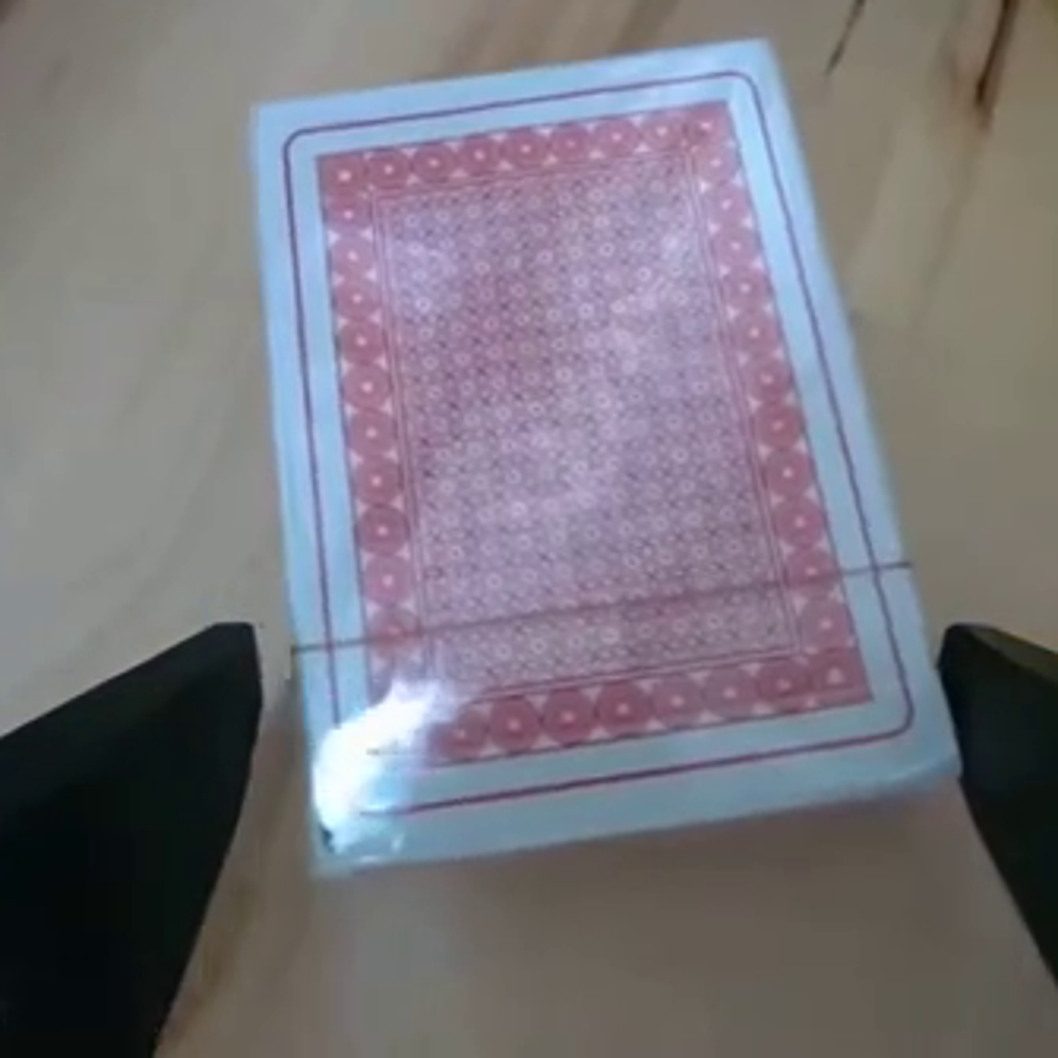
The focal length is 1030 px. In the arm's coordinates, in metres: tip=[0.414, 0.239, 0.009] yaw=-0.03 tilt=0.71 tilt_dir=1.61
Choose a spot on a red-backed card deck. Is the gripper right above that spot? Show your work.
Red-backed card deck: pixel (589, 440)
Going straight down, the gripper lands at: (612, 678)
Error right in the image ≈ -0.002 m
Error up in the image ≈ 0.025 m
Image right, in the arm's axes = (cos(yaw), sin(yaw)) = (cos(-0.03), sin(-0.03)) = (1.000, -0.030)
Image up, in the arm's axes = (-sin(yaw), cos(yaw)) = (0.030, 1.000)
Move = error right × image right + error up × image up = -0.002 × (1.000, -0.030) + 0.025 × (0.030, 1.000) = (-0.001, 0.025) m
Target = tip + move = (0.414, 0.239) + (-0.001, 0.025) = (0.413, 0.264) m
Distance to move = √((-0.001)² + 0.025²) = 0.025 m
Lined up (within 0.02 m)? 0.025 ≥ 0.02, so no
